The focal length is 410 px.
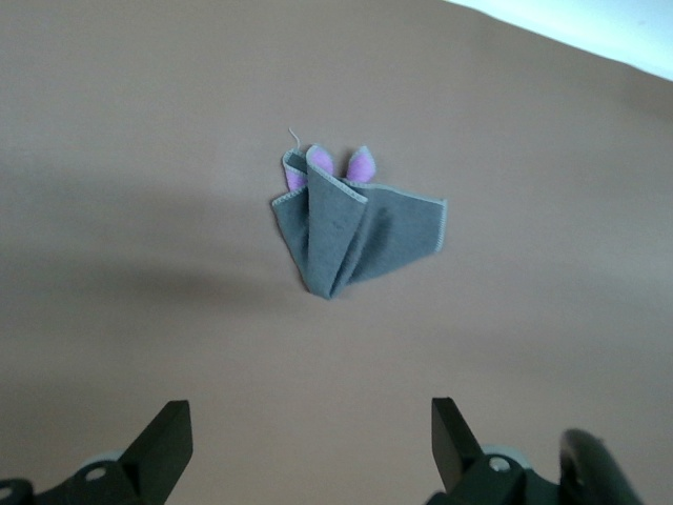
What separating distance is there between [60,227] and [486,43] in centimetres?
45.9

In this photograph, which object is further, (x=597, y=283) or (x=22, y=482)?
(x=597, y=283)

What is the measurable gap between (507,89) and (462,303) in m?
0.235

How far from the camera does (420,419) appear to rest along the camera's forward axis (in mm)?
457

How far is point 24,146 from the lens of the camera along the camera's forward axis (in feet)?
1.185

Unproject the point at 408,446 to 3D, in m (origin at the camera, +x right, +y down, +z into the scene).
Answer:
(0.079, 0.218, 0.458)

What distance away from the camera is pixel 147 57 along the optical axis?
370 millimetres

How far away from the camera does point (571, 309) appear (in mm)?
475

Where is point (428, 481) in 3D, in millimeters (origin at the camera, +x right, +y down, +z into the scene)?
(103, 262, 465)

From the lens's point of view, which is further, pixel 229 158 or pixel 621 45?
pixel 621 45

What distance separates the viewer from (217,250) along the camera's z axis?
0.402m

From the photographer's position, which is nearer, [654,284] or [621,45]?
[621,45]

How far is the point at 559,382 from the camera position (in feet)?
1.586

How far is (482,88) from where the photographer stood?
0.427 m

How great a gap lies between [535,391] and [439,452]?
0.407 metres

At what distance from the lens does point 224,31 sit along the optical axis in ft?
1.243

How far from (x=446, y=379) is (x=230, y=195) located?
0.307m

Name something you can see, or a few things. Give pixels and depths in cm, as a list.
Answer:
- towel (352, 226): 38.6 cm
